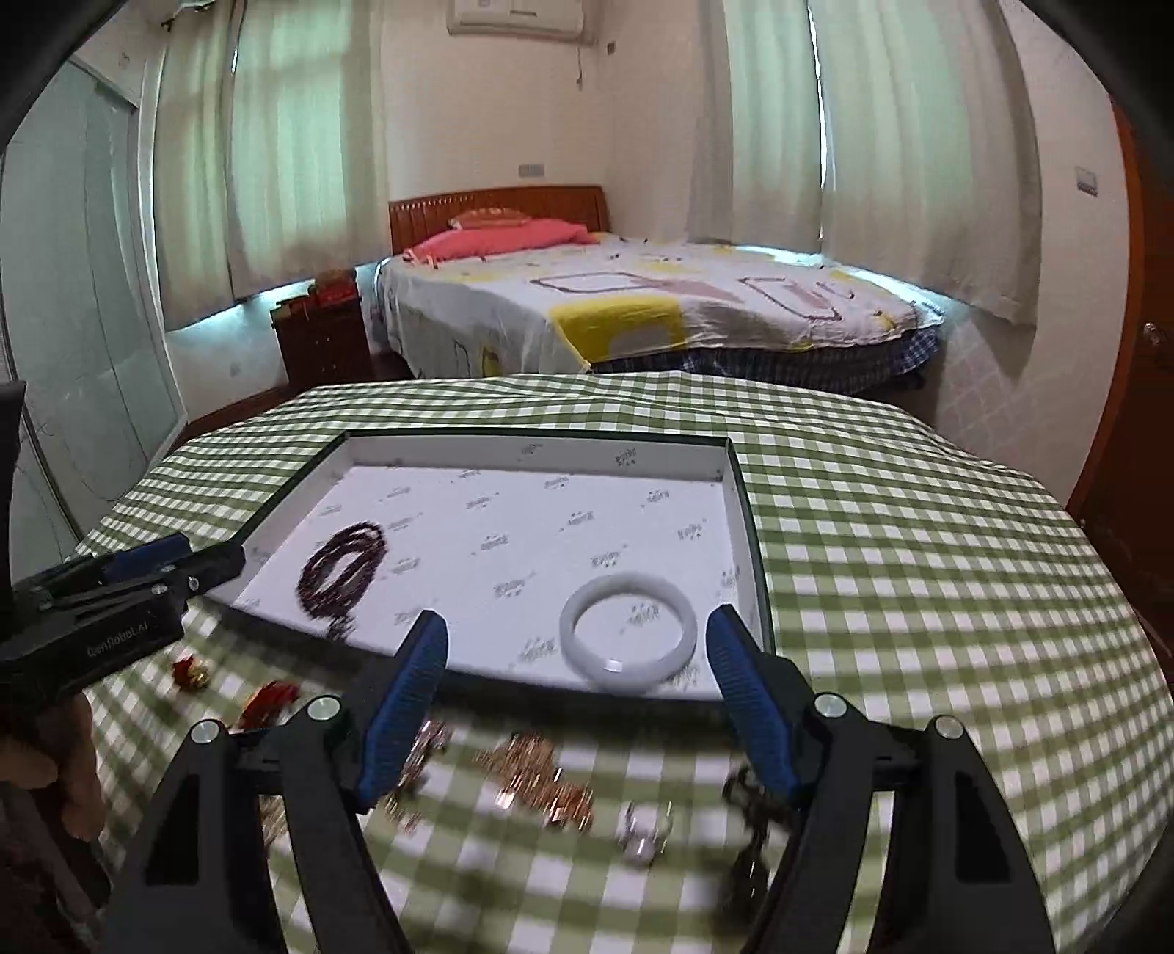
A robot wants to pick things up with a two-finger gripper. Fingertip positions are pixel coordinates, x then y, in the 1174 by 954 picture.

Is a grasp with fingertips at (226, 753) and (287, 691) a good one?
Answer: No

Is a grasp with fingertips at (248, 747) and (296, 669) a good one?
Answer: No

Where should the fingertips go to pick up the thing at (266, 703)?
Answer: [[255, 691], [291, 723]]

